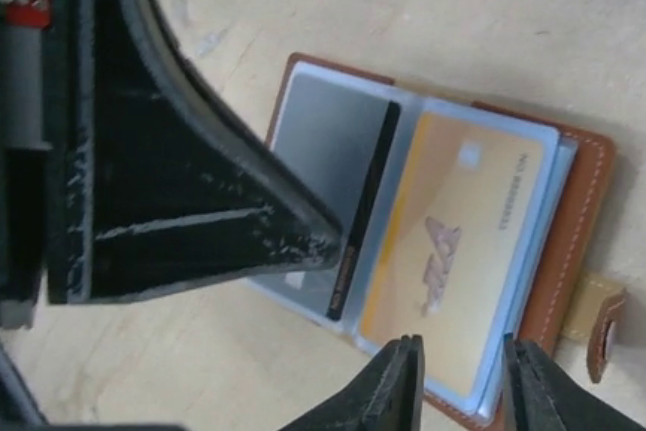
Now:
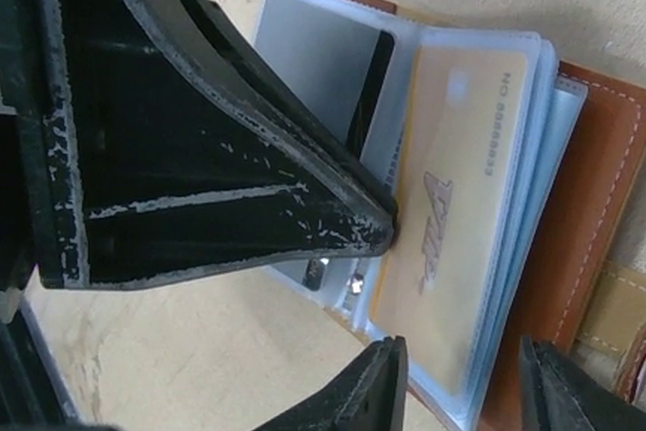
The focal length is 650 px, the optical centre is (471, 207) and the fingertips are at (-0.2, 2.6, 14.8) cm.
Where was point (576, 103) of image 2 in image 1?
[568, 157]
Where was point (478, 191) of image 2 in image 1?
[489, 240]
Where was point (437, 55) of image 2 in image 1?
[443, 121]
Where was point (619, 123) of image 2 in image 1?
[585, 160]
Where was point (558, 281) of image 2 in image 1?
[539, 289]
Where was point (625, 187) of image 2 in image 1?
[593, 212]
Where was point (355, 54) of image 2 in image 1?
[367, 122]
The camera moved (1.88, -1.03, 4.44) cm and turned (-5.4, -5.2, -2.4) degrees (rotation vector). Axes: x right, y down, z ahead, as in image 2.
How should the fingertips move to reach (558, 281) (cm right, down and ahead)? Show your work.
In image 1: (539, 289)
Lens distortion: small
With the camera's turn undone = (539, 289) rotated by (5.4, 5.2, 2.4) degrees = (596, 232)
Disparity in y = 232 - 281 = -49 px
Pixels from centre = 232 - 207 = 25 px
Depth = (focal length · move down - pixels from centre · move ahead) / disparity = (650 · (-1.03) - 25 · 4.44) / (-49) = (-669.5 - 111) / (-49) = -780.5 / (-49) = 15.9 cm
Right of the camera = (x - centre x) · depth / focal length = (558 - 471) · 15.9 / 650 = 2.1 cm
Down from the camera = (y - centre y) · depth / focal length = (281 - 207) · 15.9 / 650 = 1.8 cm
From the fingertips = (right, down, depth) - fingertips = (2.1, 1.8, 15.9) - (-0.2, 2.6, 14.8) = (2.3, -0.8, 1.1) cm
Is that point where the fingertips would close? maybe
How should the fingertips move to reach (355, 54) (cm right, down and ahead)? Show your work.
In image 1: (367, 122)
Lens distortion: small
With the camera's turn undone = (367, 122) rotated by (5.4, 5.2, 2.4) degrees = (431, 57)
Disparity in x = 431 - 355 = 76 px
Pixels from centre = 431 - 471 = -40 px
Depth = (focal length · move right - pixels from centre · move ahead) / disparity = (650 · 1.88 - (-40) · 4.44) / 76 = (1222 - (-177.6)) / 76 = 1399.6 / 76 = 18.4 cm
Right of the camera = (x - centre x) · depth / focal length = (355 - 471) · 18.4 / 650 = -3.3 cm
Down from the camera = (y - centre y) · depth / focal length = (54 - 207) · 18.4 / 650 = -4.3 cm
From the fingertips = (right, down, depth) - fingertips = (-3.3, -4.3, 18.4) - (-0.2, 2.6, 14.8) = (-3.1, -6.9, 3.6) cm
Is that point where the fingertips would close? no
